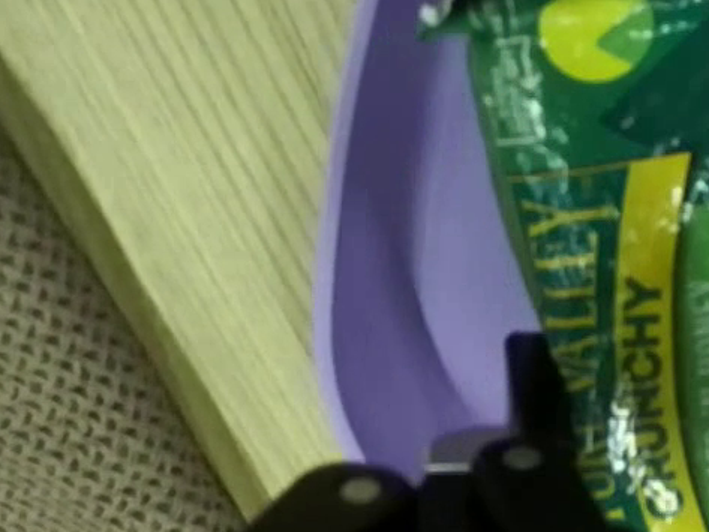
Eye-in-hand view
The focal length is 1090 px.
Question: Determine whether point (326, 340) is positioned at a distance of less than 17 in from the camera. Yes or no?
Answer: Yes.

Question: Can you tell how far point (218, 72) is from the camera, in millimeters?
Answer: 226 mm.

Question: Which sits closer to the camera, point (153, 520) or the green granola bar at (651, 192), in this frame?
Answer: The green granola bar at (651, 192).

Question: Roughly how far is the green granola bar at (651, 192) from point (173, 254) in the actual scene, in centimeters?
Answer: 13.1 cm.

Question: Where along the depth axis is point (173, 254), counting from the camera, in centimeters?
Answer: 24.1 cm.

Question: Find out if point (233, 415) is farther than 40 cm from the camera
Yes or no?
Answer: No.

